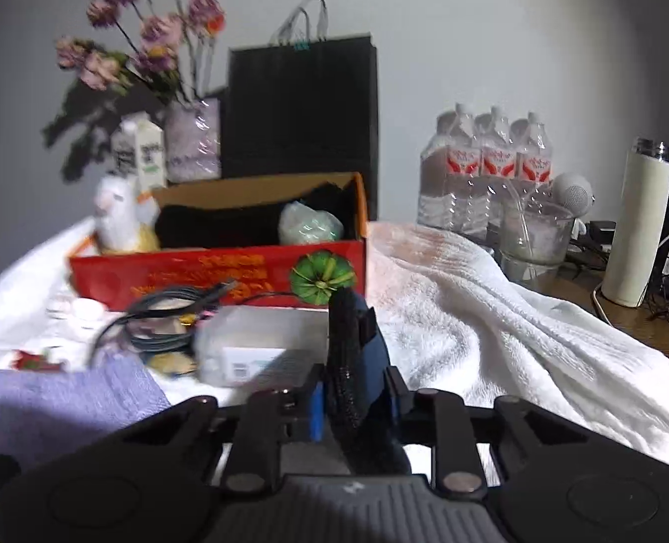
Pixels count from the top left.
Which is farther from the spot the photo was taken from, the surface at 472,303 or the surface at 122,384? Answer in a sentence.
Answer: The surface at 472,303 is the farther one.
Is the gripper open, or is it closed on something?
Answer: The gripper looks closed on a dark object.
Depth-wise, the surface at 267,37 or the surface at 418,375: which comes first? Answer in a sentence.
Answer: The surface at 418,375 sits closer.
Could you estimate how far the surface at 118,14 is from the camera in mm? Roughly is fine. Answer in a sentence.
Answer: The surface at 118,14 sits about 462 mm away.
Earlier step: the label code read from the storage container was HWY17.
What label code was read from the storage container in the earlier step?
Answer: HWY17
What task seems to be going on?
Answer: Handling a dark item near a box
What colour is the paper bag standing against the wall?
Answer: The paper bag is black.
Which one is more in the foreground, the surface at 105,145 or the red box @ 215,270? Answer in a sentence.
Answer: That's the red box @ 215,270.
